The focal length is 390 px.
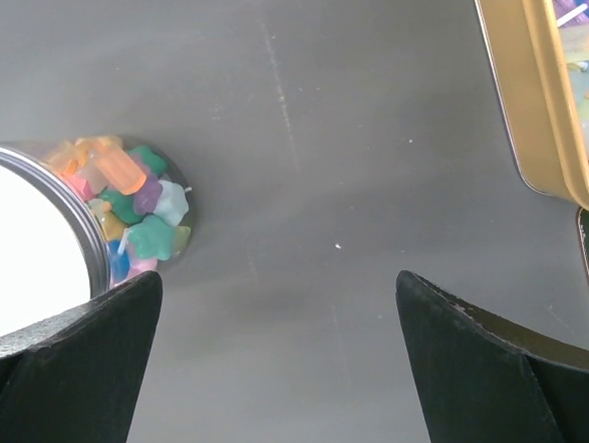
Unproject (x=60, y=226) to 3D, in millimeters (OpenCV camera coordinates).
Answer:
(-73, 2, 120)

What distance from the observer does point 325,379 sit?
237 mm

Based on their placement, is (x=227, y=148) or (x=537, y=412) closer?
(x=537, y=412)

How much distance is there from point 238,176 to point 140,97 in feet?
0.22

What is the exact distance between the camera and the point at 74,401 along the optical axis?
0.285ft

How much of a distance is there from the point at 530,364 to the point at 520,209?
152 millimetres

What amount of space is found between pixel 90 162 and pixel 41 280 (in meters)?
0.08

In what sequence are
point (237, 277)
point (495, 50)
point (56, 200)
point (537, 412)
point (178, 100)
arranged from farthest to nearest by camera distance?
point (237, 277), point (178, 100), point (495, 50), point (56, 200), point (537, 412)

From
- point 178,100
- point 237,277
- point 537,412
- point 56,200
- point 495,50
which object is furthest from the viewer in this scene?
point 237,277

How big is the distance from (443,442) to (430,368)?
0.02m

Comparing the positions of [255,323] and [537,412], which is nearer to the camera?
[537,412]

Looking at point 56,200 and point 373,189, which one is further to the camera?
point 373,189

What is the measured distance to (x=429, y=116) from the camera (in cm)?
19.4

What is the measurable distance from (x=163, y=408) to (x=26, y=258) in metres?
0.17

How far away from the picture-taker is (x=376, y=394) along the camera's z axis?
0.771ft

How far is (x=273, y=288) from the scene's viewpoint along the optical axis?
0.743ft

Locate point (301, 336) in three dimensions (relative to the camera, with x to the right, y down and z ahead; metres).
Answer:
(0.004, 0.068, 0.232)

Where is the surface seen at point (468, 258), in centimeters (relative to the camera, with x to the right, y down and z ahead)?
(9.2, 2.0, 20.9)

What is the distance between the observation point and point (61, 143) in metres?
0.22

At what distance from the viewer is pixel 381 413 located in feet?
0.78

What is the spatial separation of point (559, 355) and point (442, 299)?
3.8cm

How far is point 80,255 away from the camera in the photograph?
122mm

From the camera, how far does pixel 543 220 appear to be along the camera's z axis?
19.9cm
